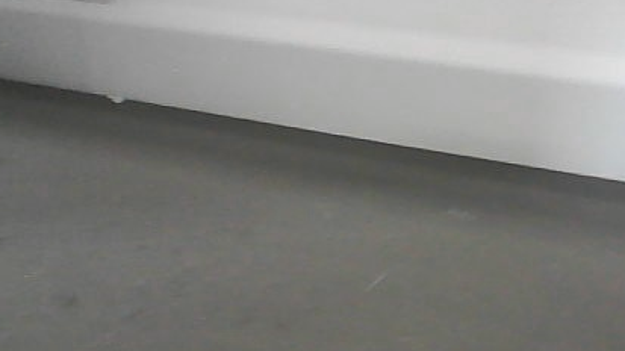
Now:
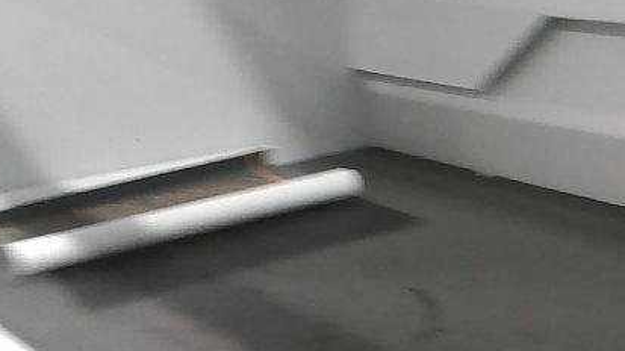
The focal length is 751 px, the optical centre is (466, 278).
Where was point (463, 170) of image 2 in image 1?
[91, 96]
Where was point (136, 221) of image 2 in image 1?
out of view
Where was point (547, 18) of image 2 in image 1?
out of view
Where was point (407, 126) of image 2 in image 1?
[14, 45]
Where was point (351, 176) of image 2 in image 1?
out of view
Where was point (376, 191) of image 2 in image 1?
out of view
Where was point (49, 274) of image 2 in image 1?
out of view
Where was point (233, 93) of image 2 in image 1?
out of view
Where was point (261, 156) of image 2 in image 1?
out of view
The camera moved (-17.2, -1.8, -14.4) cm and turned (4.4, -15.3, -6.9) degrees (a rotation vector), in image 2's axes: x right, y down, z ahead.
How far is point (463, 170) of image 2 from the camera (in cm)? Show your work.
Same point in image 1: (91, 96)
Lens distortion: small
Without the rotation = (91, 96) rotated by (-4.4, 15.3, 6.9) degrees = (338, 141)
Shift in x = 338 − 463 = -125 px
Pixels from centre = 338 − 466 = -128 px
Depth = (focal length × move right − pixels from centre × move ahead) ÷ shift = (751 × (-17.2) − (-128) × (-14.4)) ÷ (-125) = (-12917.2 − 1843.2) ÷ (-125) = -14760.4 ÷ (-125) = 118.1 cm
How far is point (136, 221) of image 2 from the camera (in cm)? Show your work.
Same point in image 1: out of view, so can't triangulate
Depth ≈ 81.4 cm
